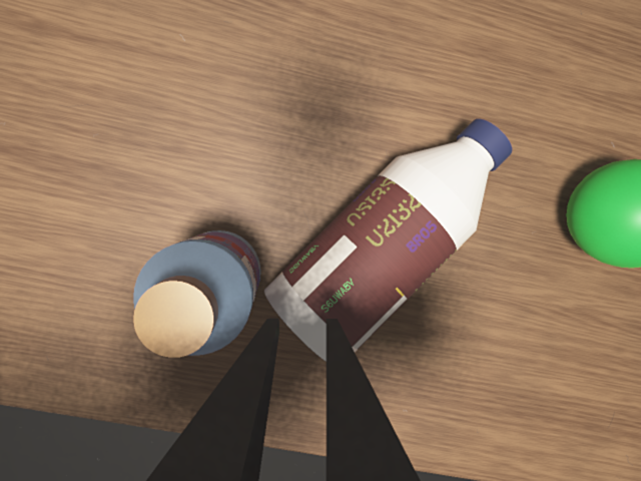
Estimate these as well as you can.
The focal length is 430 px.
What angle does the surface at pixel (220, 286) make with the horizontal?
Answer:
About 59°
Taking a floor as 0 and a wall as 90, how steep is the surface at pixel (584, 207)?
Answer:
About 83°
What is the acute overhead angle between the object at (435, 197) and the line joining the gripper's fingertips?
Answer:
About 45°
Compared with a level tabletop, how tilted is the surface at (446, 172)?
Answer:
About 37°
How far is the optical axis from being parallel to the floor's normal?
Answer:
About 7°
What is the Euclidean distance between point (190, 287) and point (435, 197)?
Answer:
About 13 centimeters
